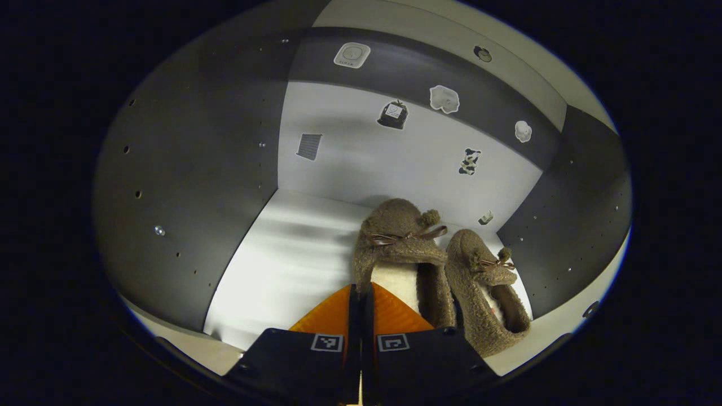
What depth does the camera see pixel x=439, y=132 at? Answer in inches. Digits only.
8.8
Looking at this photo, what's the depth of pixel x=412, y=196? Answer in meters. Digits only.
0.305
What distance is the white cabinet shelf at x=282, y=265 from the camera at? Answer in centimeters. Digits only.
19.3
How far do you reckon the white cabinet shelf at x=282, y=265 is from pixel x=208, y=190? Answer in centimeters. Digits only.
12.9
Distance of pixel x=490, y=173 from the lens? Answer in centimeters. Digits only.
26.0
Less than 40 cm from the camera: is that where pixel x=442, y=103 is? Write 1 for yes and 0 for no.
1
